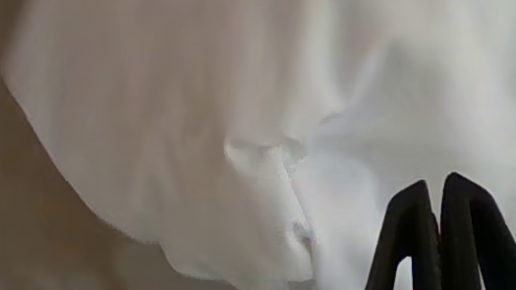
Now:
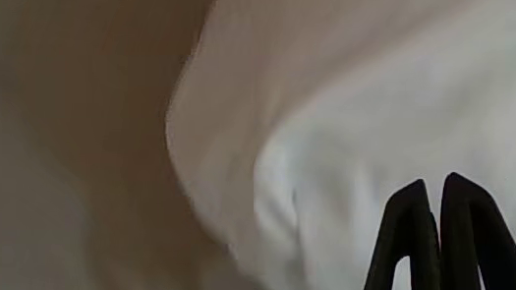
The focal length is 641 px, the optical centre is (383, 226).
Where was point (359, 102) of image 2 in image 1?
[190, 28]
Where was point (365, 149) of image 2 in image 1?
[206, 86]
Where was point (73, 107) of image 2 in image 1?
out of view
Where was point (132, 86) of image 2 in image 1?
out of view
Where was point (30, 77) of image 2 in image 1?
out of view
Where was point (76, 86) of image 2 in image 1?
out of view
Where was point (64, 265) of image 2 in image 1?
out of view
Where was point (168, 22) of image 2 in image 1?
out of view
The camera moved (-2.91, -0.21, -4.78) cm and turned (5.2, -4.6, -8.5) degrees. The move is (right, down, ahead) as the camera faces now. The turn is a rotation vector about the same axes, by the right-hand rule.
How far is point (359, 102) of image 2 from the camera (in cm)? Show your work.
Same point in image 1: (190, 28)
Lens distortion: small
Corrected for the turn = (190, 28) rotated by (-5.2, 4.6, 8.5) degrees = (274, 72)
Parallax in x = 274 - 359 = -85 px
Pixels from centre = 274 - 383 = -109 px
Depth = (focal length * move right - pixels from centre * move ahead) / parallax = (641 * (-2.91) - (-109) * (-4.78)) / (-85) = (-1865.31 - 521.02) / (-85) = -2386.33 / (-85) = 28.1 cm
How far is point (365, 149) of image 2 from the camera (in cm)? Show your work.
Same point in image 1: (206, 86)
Lens distortion: small
Corrected for the turn = (206, 86) rotated by (-5.2, 4.6, 8.5) degrees = (280, 128)
Parallax in x = 280 - 365 = -85 px
Pixels from centre = 280 - 383 = -103 px
Depth = (focal length * move right - pixels from centre * move ahead) / parallax = (641 * (-2.91) - (-103) * (-4.78)) / (-85) = (-1865.31 - 492.34) / (-85) = -2357.65 / (-85) = 27.7 cm
